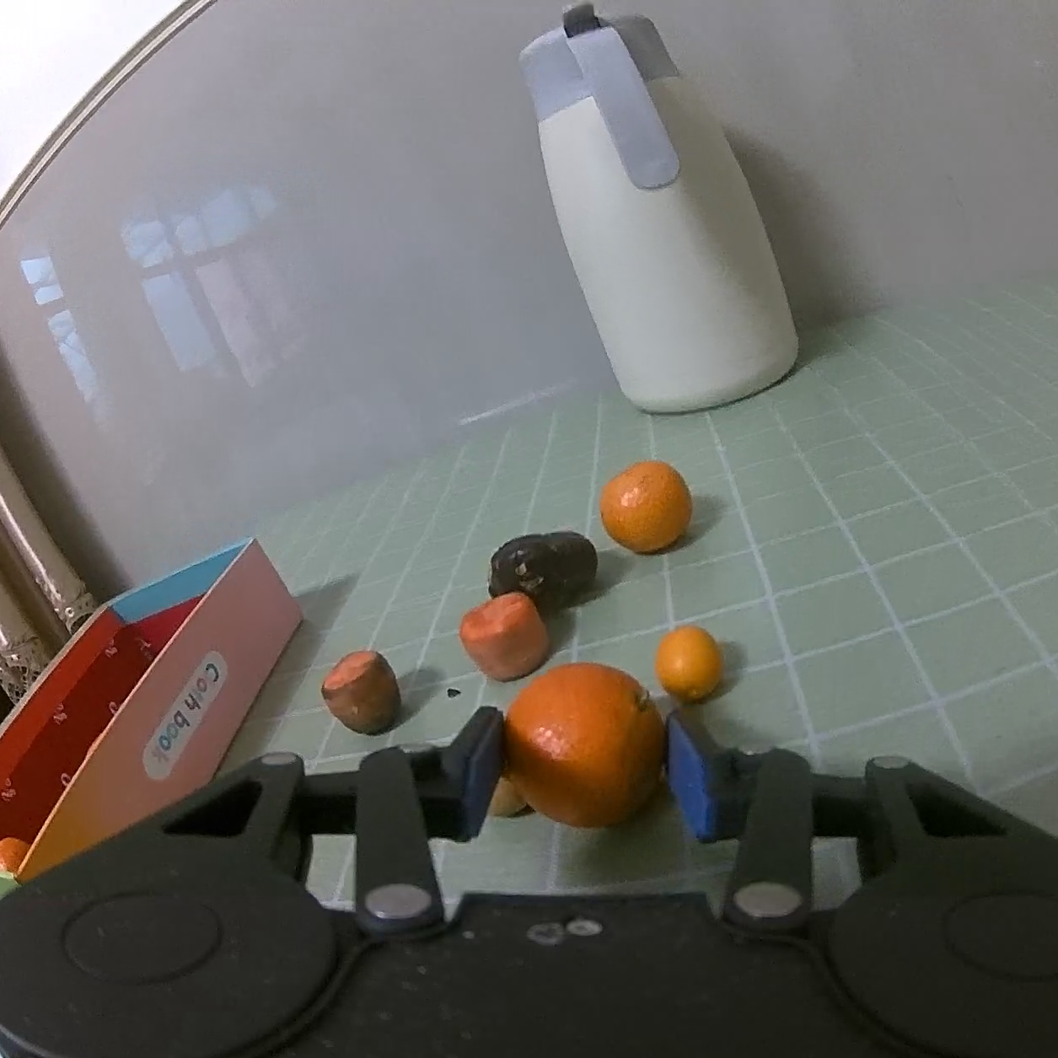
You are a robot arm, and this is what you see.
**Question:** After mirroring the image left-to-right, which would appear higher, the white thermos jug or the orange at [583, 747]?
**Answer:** the white thermos jug

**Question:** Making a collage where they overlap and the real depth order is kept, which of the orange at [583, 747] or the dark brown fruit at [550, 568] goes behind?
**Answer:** the dark brown fruit

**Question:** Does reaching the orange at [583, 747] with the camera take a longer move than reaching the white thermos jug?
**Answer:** no

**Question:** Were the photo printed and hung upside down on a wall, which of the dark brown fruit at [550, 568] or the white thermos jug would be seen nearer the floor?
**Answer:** the white thermos jug

